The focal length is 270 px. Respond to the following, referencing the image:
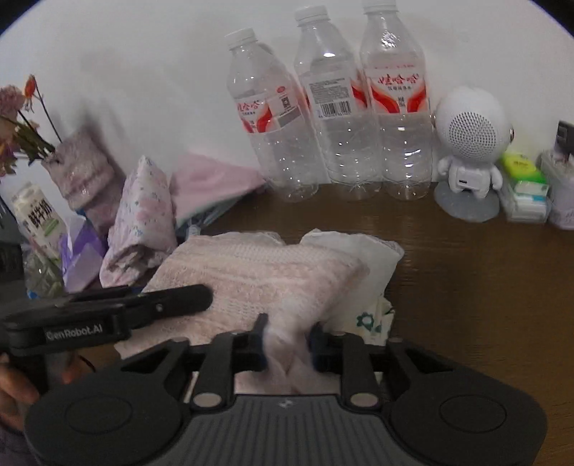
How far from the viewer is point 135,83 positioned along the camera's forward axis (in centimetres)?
30.4

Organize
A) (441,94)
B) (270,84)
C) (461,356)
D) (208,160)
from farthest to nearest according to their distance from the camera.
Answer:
(208,160)
(270,84)
(441,94)
(461,356)

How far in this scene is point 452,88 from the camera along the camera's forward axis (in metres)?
0.18

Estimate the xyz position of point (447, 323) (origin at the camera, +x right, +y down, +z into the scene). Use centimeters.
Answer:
(13.3, 5.3, 18.8)

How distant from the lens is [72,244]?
379 mm

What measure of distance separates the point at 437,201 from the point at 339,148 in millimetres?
133

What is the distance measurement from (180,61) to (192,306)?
1.038 ft

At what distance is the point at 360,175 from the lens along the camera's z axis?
28.9 cm

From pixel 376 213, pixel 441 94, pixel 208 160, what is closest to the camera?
pixel 441 94

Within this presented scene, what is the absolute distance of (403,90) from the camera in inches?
7.19

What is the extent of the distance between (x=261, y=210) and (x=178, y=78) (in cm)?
23.3

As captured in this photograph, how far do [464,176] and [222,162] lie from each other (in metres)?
0.33

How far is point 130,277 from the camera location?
1.079 feet

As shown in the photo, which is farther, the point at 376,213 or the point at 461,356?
the point at 376,213

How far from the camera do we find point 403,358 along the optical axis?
76 mm

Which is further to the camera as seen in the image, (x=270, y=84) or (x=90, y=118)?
(x=90, y=118)

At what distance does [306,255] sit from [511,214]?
0.765 ft

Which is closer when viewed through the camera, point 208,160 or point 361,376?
point 361,376

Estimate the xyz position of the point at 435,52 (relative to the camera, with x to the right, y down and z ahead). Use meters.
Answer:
(0.141, -0.197, 0.166)

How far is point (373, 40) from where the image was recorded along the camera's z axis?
0.17 meters

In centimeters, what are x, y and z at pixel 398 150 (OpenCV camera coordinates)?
(11.0, -10.8, 23.2)

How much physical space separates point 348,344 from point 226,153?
1.150ft

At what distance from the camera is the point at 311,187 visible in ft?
1.13
